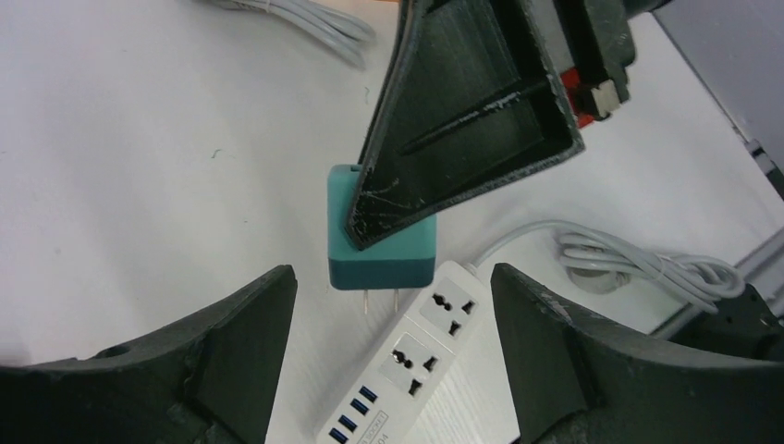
- Sliding a ruler held flat across the picture from its top edge downward, which of the white power strip or the teal plug does the ruler reach first?
- the teal plug
- Is the sign of range_to(the white power strip) minus range_to(the teal plug) positive or negative?
- positive
